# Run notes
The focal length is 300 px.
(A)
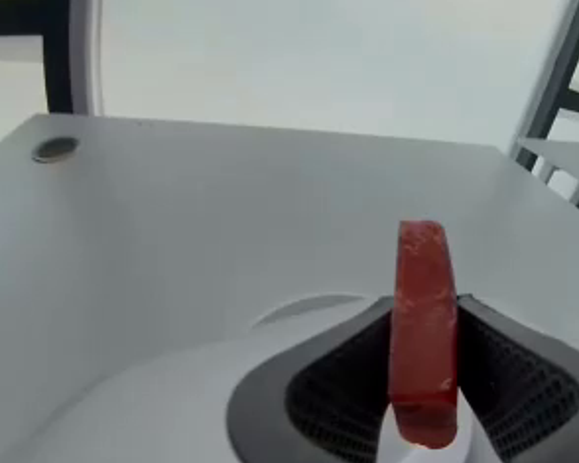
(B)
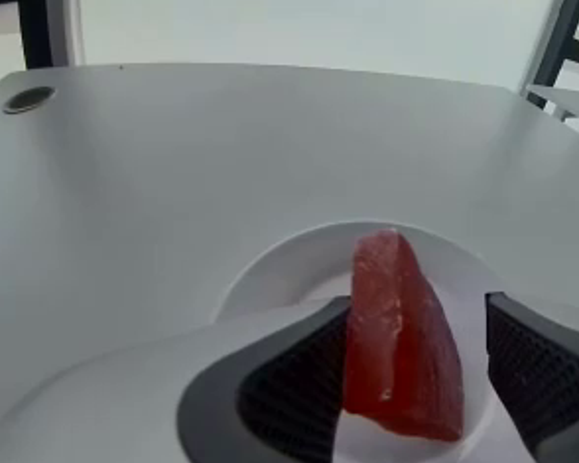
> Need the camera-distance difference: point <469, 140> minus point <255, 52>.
-43.7 centimeters
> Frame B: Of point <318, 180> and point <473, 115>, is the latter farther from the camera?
yes
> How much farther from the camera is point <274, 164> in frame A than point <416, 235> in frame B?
24.2 centimeters
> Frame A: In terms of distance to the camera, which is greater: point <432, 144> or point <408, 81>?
point <408, 81>
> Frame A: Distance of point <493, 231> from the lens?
33.5 centimeters
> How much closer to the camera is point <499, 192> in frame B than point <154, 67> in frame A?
50.0 centimeters
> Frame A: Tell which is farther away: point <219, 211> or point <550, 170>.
point <550, 170>
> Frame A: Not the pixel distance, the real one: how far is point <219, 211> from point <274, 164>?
11.7 centimeters
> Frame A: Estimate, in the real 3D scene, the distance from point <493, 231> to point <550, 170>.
53.7 centimeters
